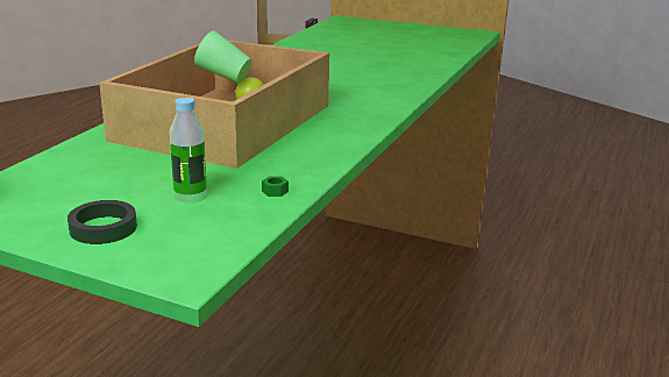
1. Tell me if the nut near 275,186 is farther away than pixel 482,191.
No
2. Which has the lower depth value, pixel 243,64 or the bottle near 187,154?
bottle near 187,154
3. Can you tell me which is farther away, pixel 200,75 or pixel 349,69?
pixel 349,69
4. Determine whether pixel 76,213 is positioned farther from the camera than pixel 286,125.
No
5. What distance separates pixel 273,59 from the camera (centimetres)? No need to be exact.
168
